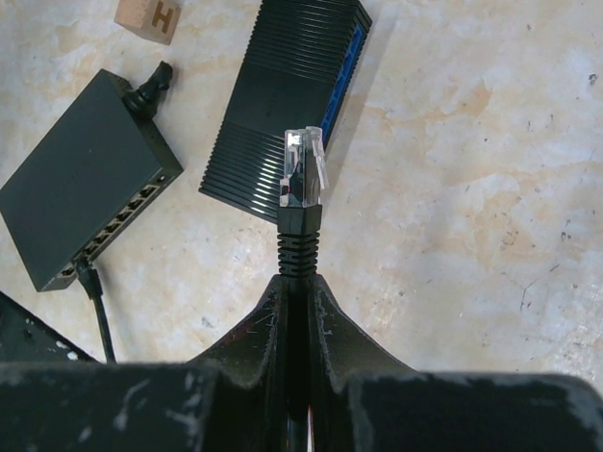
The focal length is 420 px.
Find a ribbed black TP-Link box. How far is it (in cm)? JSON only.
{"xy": [311, 29], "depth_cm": 24.9}
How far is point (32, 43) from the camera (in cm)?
38.6
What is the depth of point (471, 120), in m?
0.238
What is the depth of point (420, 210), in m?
0.247
